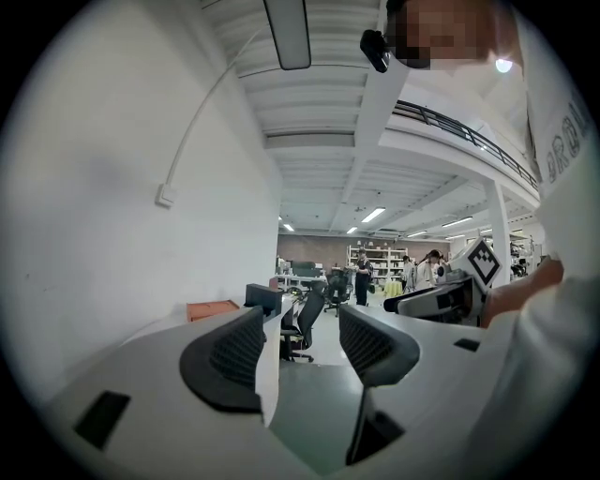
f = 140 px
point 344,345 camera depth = 7.8 centimetres
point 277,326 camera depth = 64.9 centimetres
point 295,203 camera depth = 355.4 centimetres
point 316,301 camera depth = 153.5 centimetres
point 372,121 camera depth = 101.4 centimetres
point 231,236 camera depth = 108.6 centimetres
